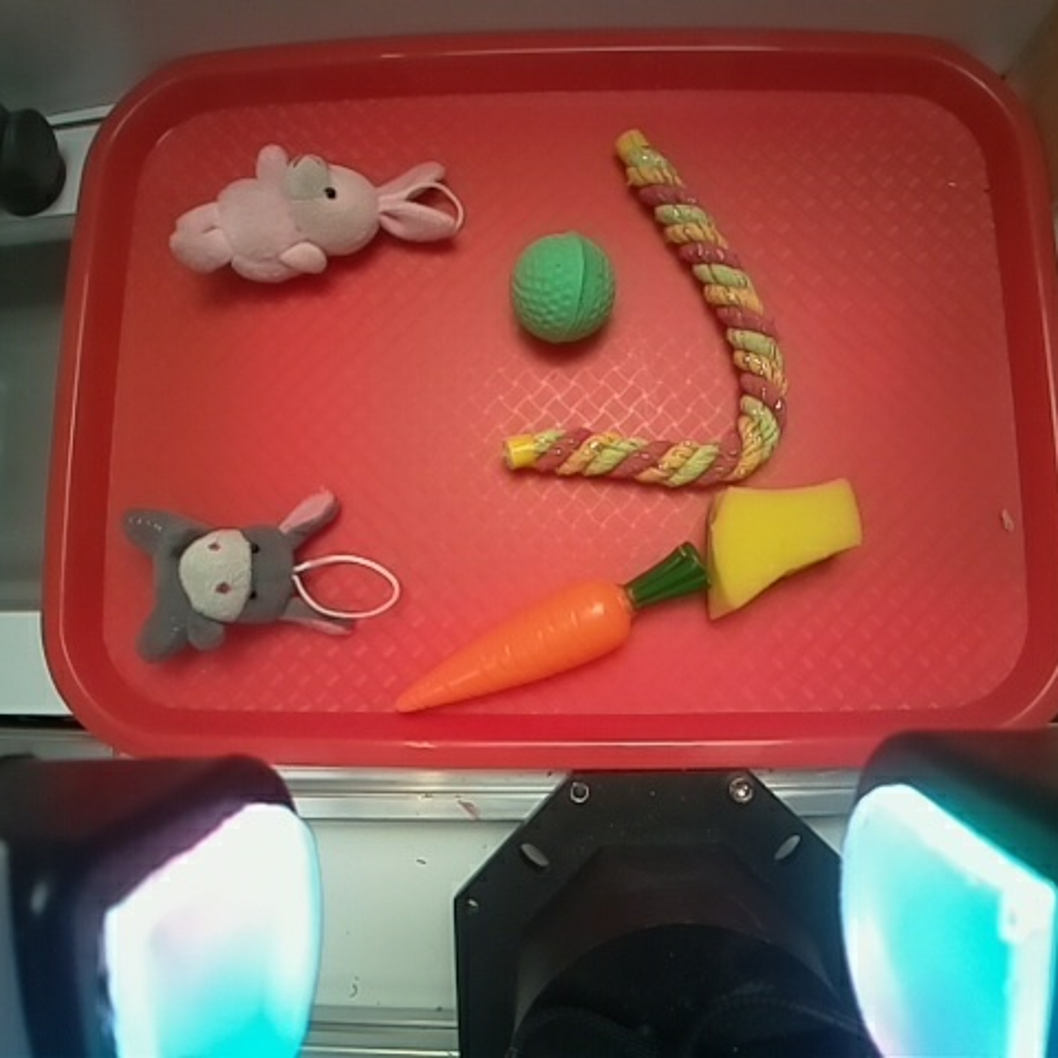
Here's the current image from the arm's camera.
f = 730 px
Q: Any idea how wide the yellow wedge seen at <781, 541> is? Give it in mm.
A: 37mm.
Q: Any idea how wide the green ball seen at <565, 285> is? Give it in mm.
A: 40mm.
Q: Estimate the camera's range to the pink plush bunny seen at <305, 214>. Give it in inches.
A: 11.5in.
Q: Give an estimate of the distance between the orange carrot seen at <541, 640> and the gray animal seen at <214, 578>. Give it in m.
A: 0.122m.
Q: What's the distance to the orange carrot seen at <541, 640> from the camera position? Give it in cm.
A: 28.0cm.
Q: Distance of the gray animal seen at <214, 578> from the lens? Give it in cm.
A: 26.2cm.
